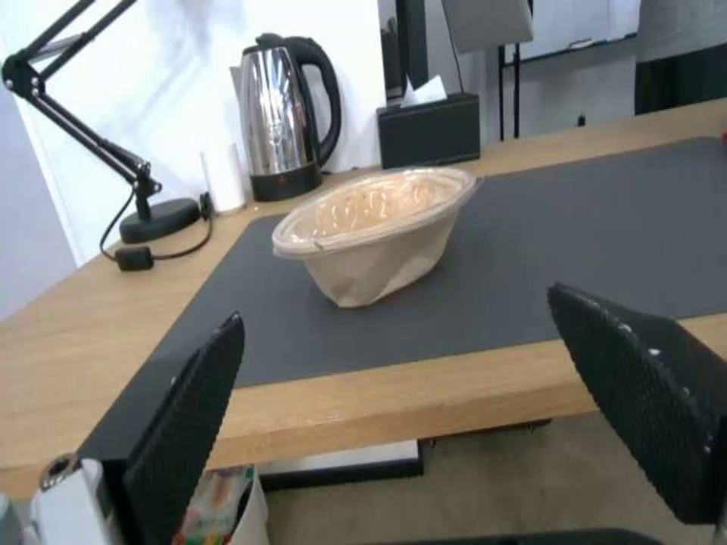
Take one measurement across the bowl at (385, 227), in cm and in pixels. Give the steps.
Real size ≈ 17.1 cm
Opposite edges: (306, 268), (475, 182)
Size in the image = √((475 - 306)² + (268 - 182)²) = 190 px
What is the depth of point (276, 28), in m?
0.79
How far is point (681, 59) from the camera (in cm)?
100.4
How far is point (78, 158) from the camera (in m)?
0.89
